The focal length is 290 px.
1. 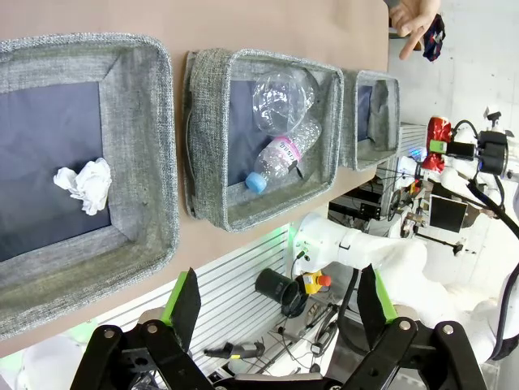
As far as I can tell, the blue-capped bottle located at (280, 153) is 0.451 metres from the camera.
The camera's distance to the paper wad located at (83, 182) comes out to 0.241 metres.
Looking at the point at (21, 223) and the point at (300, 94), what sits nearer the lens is the point at (21, 223).
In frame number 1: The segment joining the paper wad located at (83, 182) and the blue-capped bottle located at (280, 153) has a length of 0.292 metres.
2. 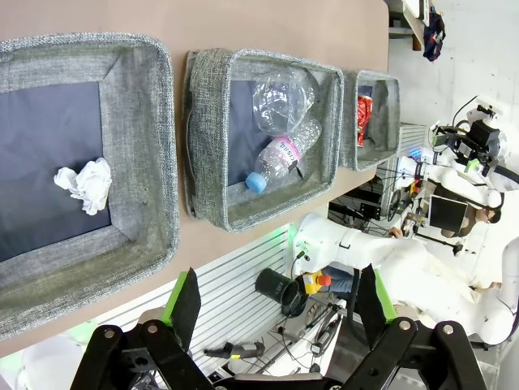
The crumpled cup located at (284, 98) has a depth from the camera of 0.451 metres.
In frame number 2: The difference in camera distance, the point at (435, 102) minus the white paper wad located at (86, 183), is 2.512 metres.
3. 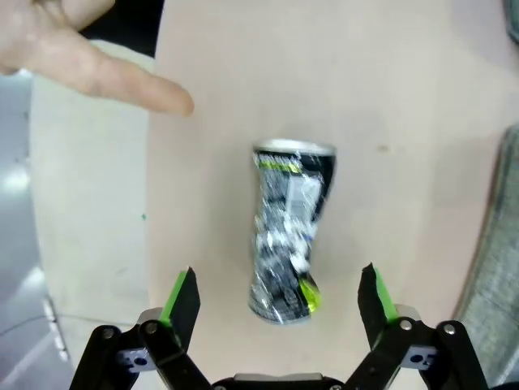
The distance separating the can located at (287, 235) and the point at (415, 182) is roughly 0.108 metres.
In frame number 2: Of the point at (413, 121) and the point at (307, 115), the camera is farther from the point at (413, 121).
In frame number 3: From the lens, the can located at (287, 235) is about 0.168 metres away.
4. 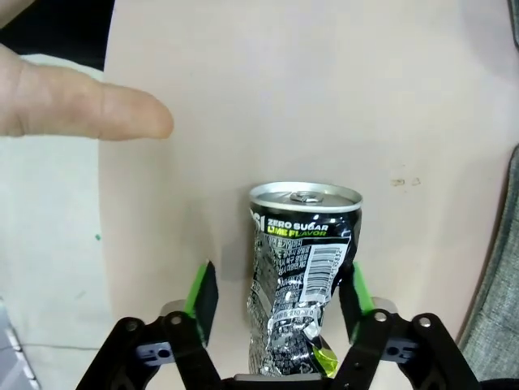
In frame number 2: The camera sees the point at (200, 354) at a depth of 0.719 metres.
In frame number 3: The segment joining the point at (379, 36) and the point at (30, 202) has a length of 1.707 metres.
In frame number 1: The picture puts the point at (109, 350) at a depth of 0.080 metres.
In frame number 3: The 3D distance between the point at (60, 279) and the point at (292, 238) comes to 1.631 metres.
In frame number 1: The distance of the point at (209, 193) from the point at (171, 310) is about 0.249 metres.
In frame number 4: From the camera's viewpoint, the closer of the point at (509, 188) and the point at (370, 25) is the point at (370, 25).
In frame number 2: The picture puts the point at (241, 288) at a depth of 0.789 metres.
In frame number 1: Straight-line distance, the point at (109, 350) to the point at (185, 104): 0.309 metres.
